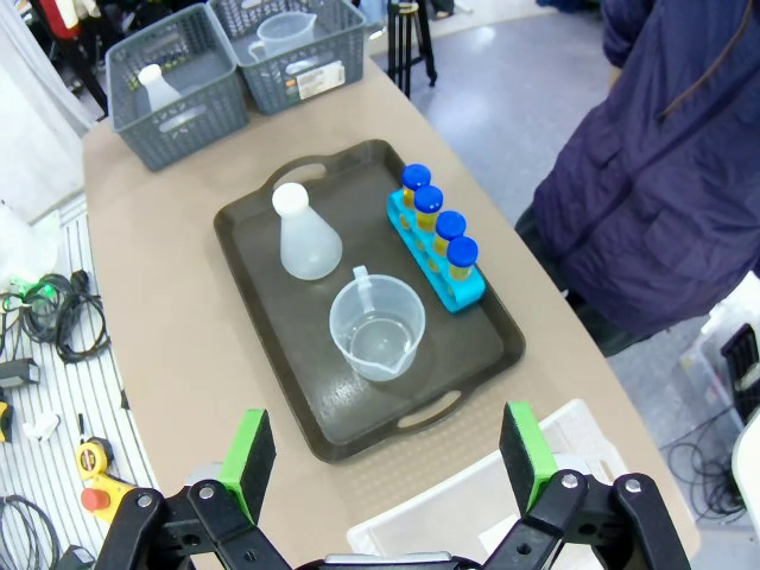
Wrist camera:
The flask is roughly 0.064 m across.
The camera sees the flask at a depth of 0.496 m.
